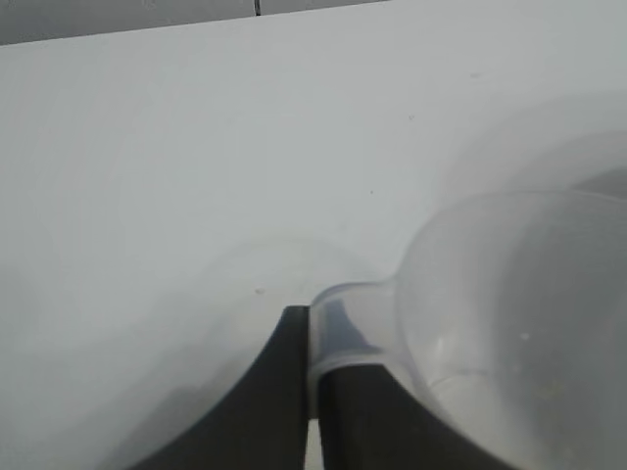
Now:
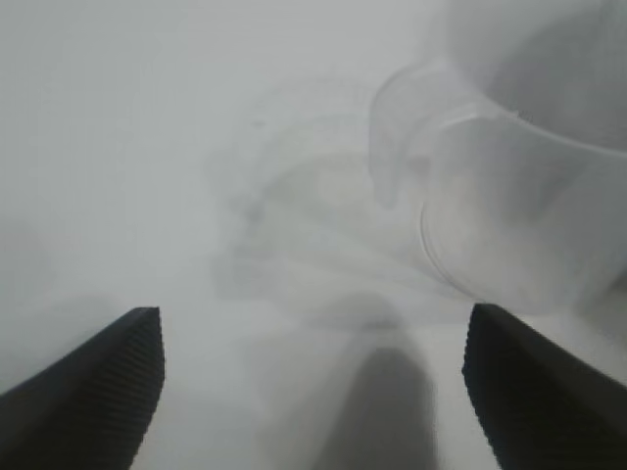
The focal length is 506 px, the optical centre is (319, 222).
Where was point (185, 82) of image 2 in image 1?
[190, 237]
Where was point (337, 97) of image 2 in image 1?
[351, 265]
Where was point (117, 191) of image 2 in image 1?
[104, 371]
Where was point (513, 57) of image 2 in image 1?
[538, 229]
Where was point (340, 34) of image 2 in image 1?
[354, 190]
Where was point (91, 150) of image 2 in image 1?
[82, 315]
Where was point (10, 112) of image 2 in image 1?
[0, 262]
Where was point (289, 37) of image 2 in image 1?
[301, 190]
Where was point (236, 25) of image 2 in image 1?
[247, 173]
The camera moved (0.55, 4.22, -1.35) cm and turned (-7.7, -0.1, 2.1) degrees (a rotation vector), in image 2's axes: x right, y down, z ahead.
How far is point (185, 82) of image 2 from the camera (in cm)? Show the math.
In image 1: (190, 237)
Lens distortion: small
Corrected for the turn = (190, 237) rotated by (7.7, 0.1, -2.1) degrees = (190, 174)
Disparity in y = 174 - 82 = 92 px
Pixels from centre = 174 - 222 = -48 px
Depth = (focal length · move down - pixels from centre · move ahead) / disparity = (506 · 4.22 - (-48) · (-1.35)) / 92 = (2135.32 - 64.8) / 92 = 2070.52 / 92 = 22.5 cm
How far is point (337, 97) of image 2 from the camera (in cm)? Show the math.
In image 1: (351, 265)
Lens distortion: small
Corrected for the turn = (351, 265) rotated by (7.7, 0.1, -2.1) degrees = (352, 196)
Disparity in y = 196 - 97 = 99 px
Pixels from centre = 196 - 222 = -26 px
Depth = (focal length · move down - pixels from centre · move ahead) / disparity = (506 · 4.22 - (-26) · (-1.35)) / 99 = (2135.32 - 35.1) / 99 = 2100.22 / 99 = 21.2 cm
